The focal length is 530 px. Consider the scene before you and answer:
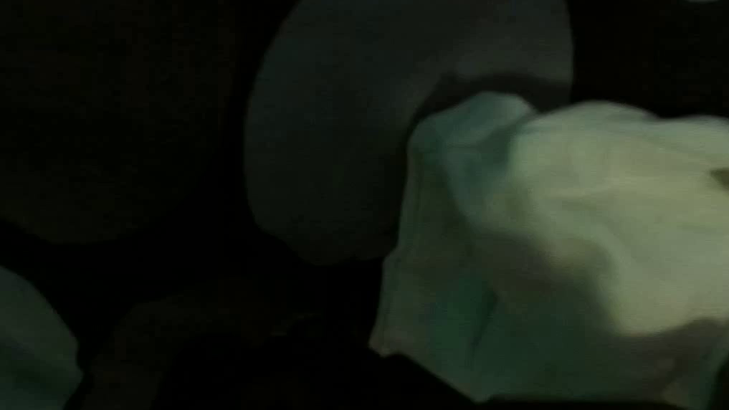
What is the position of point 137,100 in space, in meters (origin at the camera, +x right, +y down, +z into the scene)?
(-0.046, -0.021, 0.113)

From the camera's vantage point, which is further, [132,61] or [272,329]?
[272,329]

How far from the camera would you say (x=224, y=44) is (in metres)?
0.11

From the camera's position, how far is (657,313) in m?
0.12

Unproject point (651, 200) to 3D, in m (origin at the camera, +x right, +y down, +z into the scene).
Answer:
(0.073, -0.001, 0.129)

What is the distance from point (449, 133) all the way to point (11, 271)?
111 millimetres

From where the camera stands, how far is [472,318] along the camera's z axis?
139 millimetres

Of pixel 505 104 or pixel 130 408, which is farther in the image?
pixel 130 408

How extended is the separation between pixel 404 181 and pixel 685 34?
83mm

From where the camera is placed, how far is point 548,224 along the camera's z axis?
0.402 feet

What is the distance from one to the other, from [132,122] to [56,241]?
38mm

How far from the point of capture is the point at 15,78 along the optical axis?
0.12 m

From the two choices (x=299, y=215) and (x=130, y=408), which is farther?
(x=130, y=408)

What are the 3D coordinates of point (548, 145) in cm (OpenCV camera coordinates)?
(4.3, -1.4, 12.0)

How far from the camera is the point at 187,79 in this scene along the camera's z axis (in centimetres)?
11.0

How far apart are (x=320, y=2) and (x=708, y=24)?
4.04 inches

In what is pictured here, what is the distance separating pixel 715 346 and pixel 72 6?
0.16 m

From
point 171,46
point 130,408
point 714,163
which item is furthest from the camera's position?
point 130,408

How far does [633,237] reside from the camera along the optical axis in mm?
127

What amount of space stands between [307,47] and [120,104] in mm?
41

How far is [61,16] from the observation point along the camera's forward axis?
0.11m

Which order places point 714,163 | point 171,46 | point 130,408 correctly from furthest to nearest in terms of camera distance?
1. point 130,408
2. point 714,163
3. point 171,46

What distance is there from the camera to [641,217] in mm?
128
